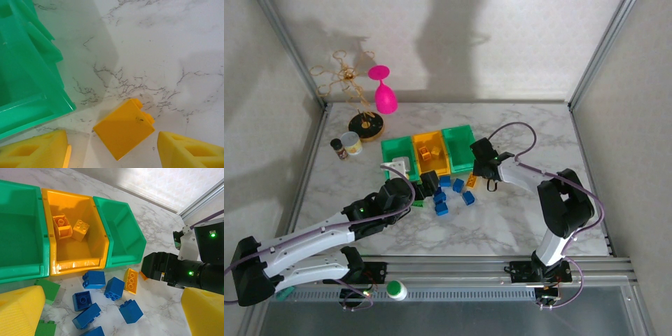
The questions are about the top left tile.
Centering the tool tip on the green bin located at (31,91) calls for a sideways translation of 8.2 cm left.
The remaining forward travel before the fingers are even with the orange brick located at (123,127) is 1.6 cm.
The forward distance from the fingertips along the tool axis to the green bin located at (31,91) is 5.3 cm.
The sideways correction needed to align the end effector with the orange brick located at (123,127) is 0.8 cm right.
